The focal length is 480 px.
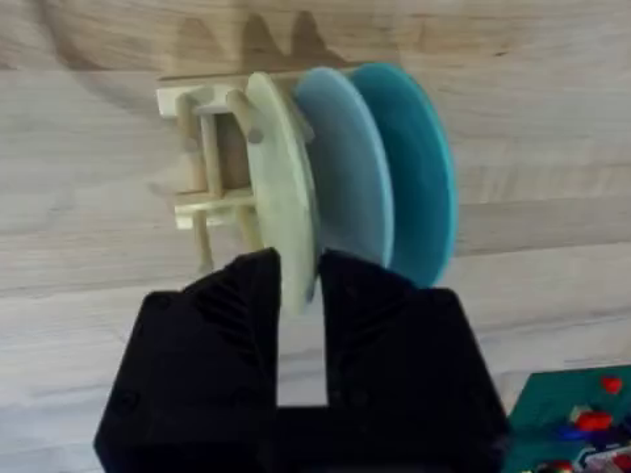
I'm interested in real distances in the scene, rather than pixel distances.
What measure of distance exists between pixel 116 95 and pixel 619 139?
0.335 m

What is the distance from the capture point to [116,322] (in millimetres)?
315

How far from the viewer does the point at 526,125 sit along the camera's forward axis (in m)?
0.321

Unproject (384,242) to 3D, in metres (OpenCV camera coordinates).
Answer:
(0.027, 0.002, 0.192)

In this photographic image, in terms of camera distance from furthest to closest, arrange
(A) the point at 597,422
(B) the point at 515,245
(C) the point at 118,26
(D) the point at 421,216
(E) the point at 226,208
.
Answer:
(A) the point at 597,422
(B) the point at 515,245
(E) the point at 226,208
(C) the point at 118,26
(D) the point at 421,216

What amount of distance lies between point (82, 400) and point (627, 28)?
440 millimetres

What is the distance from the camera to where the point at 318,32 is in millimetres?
252

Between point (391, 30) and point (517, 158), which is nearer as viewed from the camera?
point (391, 30)

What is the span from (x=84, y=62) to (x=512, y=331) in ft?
1.277

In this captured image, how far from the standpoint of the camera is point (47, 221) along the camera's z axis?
0.876ft

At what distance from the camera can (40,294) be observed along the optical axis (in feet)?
0.950

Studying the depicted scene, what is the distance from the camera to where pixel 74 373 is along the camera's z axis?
0.328m

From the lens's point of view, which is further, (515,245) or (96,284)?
(515,245)

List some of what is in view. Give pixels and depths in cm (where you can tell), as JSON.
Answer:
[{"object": "light blue plate", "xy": [346, 164]}, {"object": "darker teal plate", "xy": [416, 158], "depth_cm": 19.5}, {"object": "pale yellow-cream plate", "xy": [283, 171]}, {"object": "dish rack", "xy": [214, 158], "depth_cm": 26.7}]

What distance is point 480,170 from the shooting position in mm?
330

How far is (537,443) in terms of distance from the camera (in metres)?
0.536

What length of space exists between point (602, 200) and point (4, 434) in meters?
0.477

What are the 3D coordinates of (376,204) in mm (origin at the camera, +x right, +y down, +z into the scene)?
(24, -13, 194)
